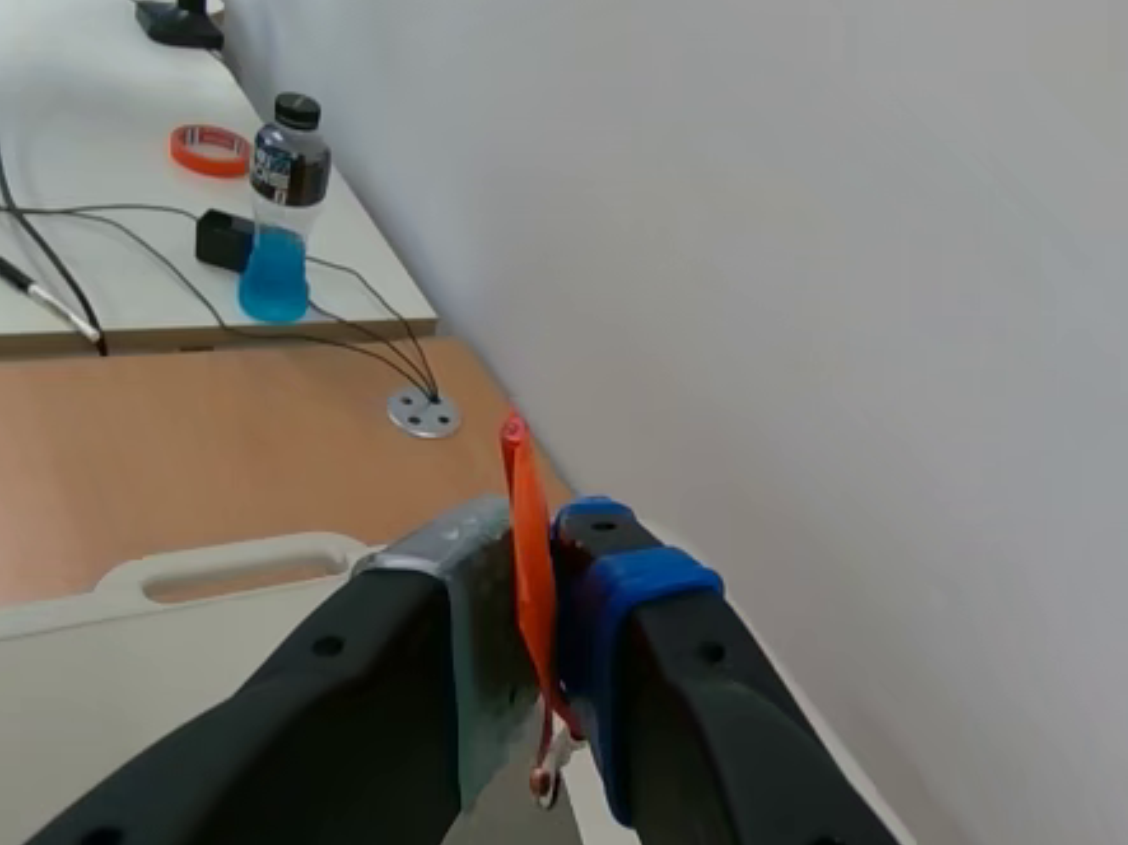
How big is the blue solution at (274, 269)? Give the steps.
Physical span: about 8.9 cm
Endpoints: (274, 230), (274, 321)
Apparent span = 321 - 230 = 91 px
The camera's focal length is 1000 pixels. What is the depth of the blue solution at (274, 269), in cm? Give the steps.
Depth = focal length * physical span / apparent span = 1000 * 8.9 / 91 = 97.8 cm
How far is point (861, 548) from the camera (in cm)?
71.5
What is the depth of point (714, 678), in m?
0.087
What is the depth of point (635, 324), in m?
0.872
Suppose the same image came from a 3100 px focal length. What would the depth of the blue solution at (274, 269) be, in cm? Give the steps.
Depth = focal length * physical span / apparent span = 3100 * 8.9 / 91 = 303.2 cm
